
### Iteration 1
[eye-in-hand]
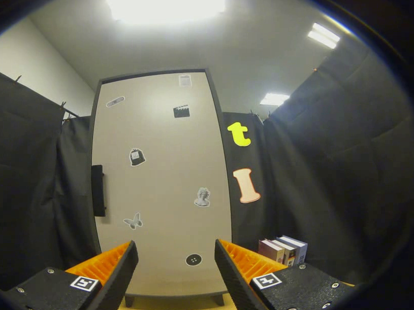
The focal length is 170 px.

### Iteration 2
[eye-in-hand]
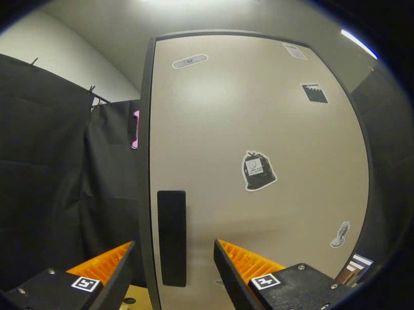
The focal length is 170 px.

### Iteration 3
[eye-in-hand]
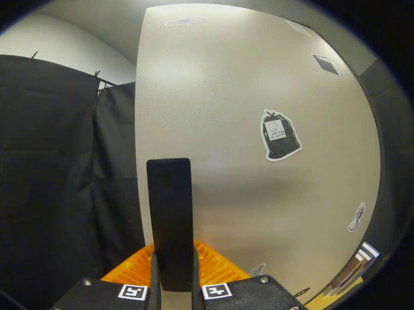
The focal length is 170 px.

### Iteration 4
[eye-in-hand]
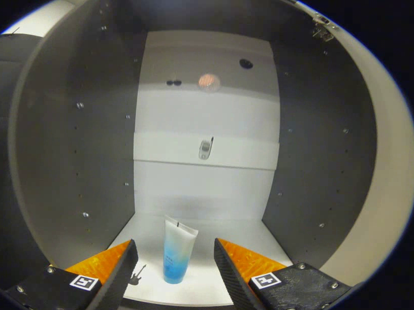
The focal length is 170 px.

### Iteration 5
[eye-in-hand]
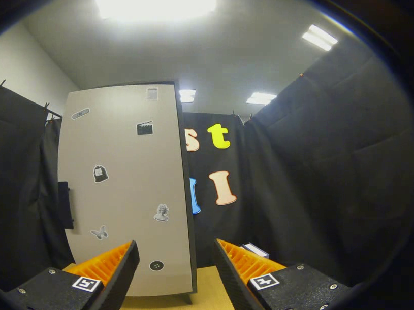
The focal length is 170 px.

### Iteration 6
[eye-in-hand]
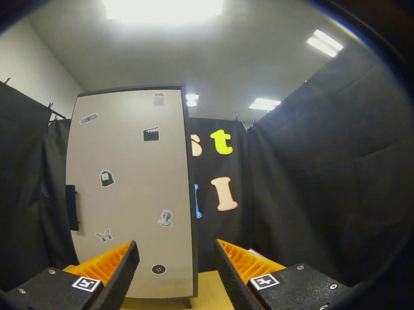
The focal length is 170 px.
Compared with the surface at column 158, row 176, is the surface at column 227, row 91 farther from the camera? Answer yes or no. yes
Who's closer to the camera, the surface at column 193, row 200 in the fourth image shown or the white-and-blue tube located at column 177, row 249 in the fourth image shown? the white-and-blue tube located at column 177, row 249 in the fourth image shown
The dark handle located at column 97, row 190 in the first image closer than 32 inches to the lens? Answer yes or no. yes
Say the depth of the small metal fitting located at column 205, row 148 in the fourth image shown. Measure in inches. 14.7 inches
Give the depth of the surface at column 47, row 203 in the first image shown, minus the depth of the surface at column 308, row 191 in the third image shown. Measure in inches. 24.1 inches
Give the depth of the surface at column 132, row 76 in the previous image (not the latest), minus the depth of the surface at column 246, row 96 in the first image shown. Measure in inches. -40.6 inches
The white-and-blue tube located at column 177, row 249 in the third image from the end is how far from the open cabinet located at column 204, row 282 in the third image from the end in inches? 4.1 inches
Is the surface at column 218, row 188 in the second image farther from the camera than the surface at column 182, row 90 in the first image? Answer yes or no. no
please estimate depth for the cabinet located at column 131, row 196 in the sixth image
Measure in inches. 13.2 inches
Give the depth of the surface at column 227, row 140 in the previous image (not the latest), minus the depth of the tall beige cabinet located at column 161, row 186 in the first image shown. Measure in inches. 40.5 inches
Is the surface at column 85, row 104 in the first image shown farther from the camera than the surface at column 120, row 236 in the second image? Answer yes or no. yes
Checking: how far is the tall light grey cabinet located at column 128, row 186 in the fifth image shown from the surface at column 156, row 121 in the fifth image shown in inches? 7.4 inches
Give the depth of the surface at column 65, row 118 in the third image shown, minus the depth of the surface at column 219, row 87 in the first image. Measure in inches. -84.3 inches
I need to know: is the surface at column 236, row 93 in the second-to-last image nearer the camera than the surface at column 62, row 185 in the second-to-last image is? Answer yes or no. no
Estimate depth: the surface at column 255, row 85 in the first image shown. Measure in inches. 114.9 inches
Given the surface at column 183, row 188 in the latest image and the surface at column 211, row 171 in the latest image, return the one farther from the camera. the surface at column 211, row 171 in the latest image
